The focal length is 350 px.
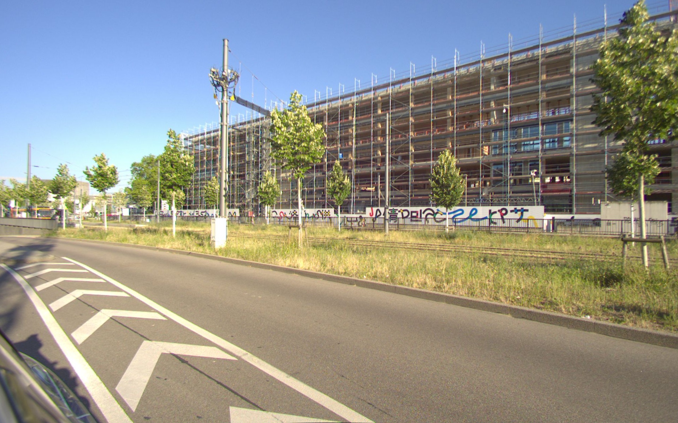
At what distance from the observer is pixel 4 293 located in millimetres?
6797

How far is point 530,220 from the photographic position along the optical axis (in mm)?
28857

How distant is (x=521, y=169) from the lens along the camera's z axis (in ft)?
132

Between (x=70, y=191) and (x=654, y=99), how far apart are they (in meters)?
39.5

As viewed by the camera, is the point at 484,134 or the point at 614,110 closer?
the point at 614,110

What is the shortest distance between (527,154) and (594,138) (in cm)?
630

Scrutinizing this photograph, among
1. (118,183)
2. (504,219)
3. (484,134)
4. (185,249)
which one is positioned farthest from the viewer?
(484,134)

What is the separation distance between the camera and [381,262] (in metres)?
11.0

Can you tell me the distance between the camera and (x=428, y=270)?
331 inches

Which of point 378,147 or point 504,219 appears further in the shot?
point 378,147

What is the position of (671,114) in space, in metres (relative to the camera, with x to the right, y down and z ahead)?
(6.35, -1.76, 6.61)

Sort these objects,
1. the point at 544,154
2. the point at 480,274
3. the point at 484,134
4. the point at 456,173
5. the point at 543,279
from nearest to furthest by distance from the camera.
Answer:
the point at 543,279 → the point at 480,274 → the point at 456,173 → the point at 544,154 → the point at 484,134

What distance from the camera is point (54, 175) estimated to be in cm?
3163

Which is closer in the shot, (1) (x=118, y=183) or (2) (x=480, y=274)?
(2) (x=480, y=274)

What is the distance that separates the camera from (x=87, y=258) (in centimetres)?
1256

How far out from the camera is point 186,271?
9283mm

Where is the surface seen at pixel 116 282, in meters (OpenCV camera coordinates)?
(-4.91, 1.59, 7.94)

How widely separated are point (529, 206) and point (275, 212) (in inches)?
1600

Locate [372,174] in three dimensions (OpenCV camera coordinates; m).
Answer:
(5.69, -5.22, 52.23)

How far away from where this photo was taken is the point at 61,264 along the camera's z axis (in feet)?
36.0

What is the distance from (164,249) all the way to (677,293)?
15.3 m

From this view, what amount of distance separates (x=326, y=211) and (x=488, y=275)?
47085 mm

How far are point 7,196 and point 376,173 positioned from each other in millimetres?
48136
